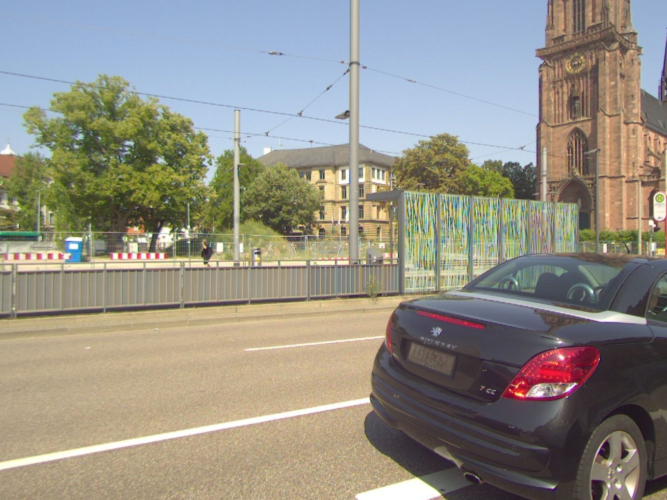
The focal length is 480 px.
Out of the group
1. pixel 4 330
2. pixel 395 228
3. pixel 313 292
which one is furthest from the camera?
pixel 395 228

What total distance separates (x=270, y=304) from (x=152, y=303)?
7.98 feet

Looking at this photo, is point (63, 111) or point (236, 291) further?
point (63, 111)

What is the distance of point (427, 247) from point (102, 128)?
173 feet

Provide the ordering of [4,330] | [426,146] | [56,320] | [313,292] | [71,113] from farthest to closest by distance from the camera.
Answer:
[426,146] > [71,113] > [313,292] > [56,320] > [4,330]

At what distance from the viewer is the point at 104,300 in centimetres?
955

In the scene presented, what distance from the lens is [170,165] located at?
5813 centimetres

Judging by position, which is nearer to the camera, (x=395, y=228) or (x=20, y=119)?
(x=395, y=228)

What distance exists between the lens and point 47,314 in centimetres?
897

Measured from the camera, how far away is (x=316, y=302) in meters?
11.4

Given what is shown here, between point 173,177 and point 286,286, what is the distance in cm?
5214

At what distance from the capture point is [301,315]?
10295 mm

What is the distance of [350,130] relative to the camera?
1209 cm

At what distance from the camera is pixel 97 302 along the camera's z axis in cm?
944

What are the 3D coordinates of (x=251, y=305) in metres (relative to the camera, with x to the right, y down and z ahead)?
(-1.78, 1.17, 10.72)

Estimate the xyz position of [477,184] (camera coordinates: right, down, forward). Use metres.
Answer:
(21.76, -9.45, 71.65)

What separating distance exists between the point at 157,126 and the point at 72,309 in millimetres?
56155

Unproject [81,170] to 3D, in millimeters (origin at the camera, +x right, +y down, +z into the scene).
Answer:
(-27237, -8321, 53638)

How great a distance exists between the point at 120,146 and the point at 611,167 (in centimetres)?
6867

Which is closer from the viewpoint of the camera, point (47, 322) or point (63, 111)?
point (47, 322)

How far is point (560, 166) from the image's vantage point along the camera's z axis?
7641 centimetres

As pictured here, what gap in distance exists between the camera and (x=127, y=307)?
32.0ft

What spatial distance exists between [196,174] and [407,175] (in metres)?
31.4
